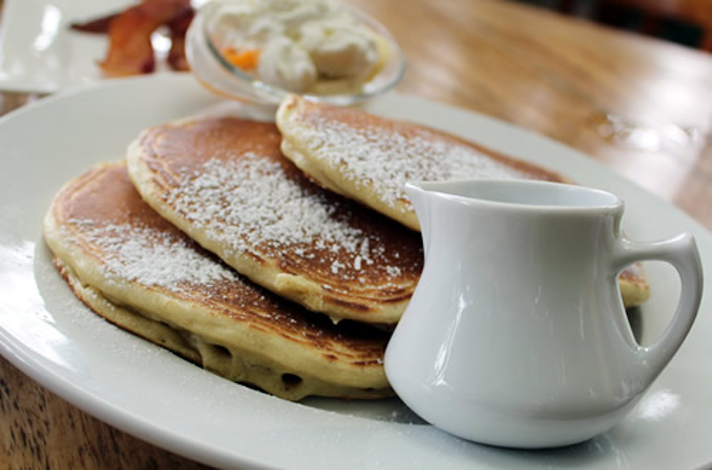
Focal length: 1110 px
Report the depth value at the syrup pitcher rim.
336 mm.
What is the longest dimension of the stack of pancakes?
198 mm.
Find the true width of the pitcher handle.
24 mm.
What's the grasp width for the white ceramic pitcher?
91 mm.
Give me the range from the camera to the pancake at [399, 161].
413 mm.
